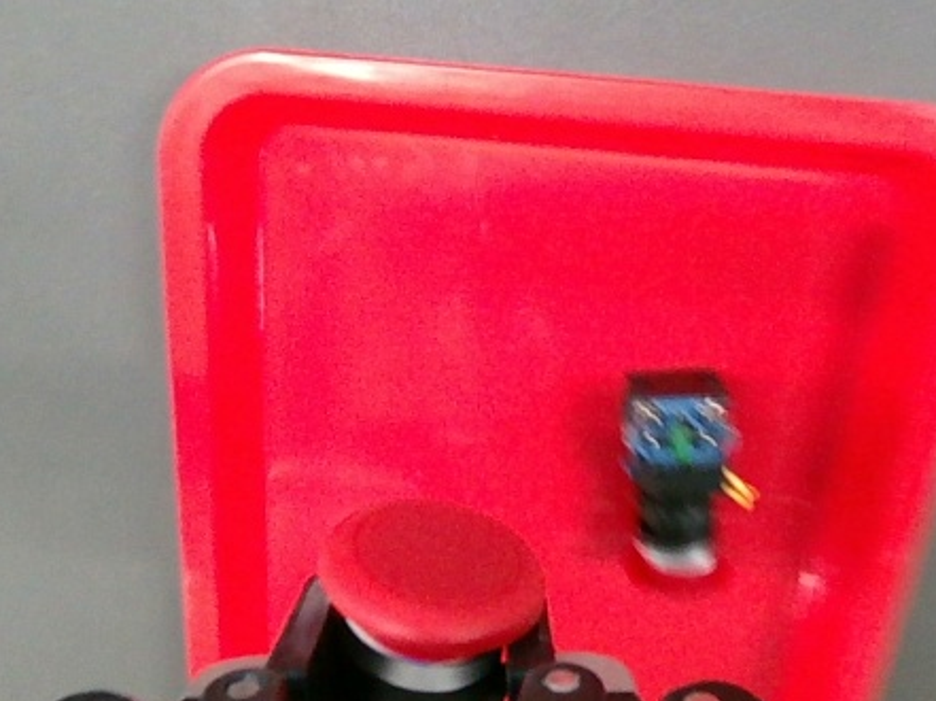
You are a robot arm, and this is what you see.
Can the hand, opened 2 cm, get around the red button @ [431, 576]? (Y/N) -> N
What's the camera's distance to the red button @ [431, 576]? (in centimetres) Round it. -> Approx. 14 cm
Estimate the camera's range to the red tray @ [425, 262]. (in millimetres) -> Approx. 291 mm
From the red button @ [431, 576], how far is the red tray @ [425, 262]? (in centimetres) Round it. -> Approx. 17 cm
